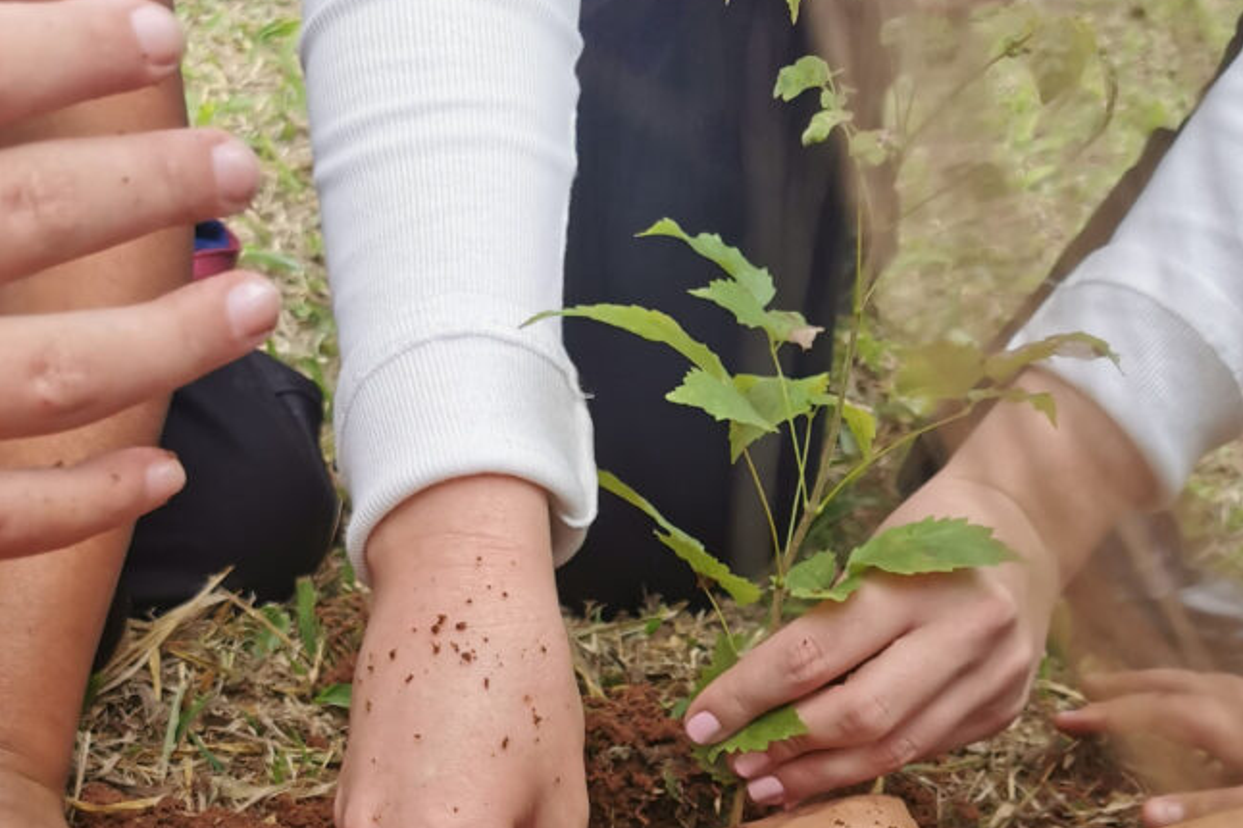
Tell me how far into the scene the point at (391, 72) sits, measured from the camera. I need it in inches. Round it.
30 inches
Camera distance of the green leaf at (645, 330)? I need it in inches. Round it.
25 inches
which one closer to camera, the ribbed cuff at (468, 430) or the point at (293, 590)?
the ribbed cuff at (468, 430)
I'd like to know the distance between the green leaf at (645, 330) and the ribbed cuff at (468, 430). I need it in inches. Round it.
4 inches
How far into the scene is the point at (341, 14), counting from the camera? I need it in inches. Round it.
31 inches
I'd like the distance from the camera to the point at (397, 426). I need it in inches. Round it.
29 inches
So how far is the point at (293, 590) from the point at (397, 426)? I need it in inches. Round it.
10 inches
